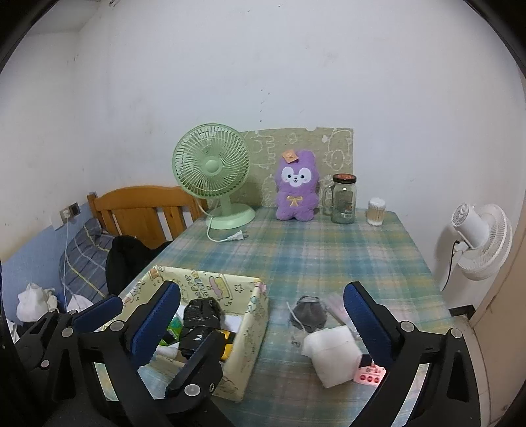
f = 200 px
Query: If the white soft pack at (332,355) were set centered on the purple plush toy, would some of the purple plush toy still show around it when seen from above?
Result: yes
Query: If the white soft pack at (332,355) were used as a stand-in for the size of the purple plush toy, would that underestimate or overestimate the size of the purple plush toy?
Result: underestimate
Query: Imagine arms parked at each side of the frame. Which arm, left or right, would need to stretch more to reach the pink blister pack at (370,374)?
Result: left
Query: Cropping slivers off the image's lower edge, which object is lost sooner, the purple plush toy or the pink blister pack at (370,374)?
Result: the pink blister pack
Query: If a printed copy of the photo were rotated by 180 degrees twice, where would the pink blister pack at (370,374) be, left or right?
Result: right
